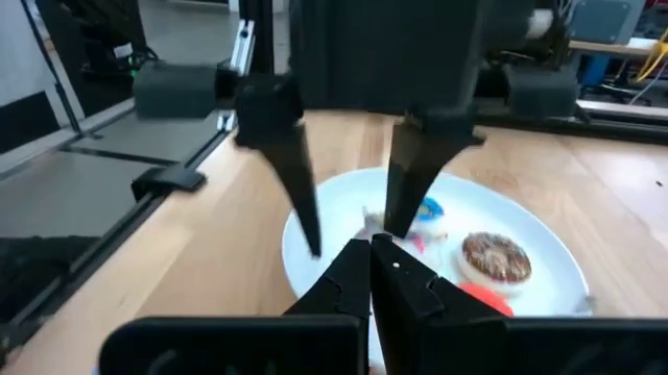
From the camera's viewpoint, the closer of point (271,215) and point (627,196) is point (271,215).
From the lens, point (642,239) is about 28 cm away.
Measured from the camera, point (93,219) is 152 cm away.
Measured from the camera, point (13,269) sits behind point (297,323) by 15 cm.
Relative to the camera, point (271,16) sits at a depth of 43 cm.
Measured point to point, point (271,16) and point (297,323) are 47 cm apart.
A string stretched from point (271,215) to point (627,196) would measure 35 cm.
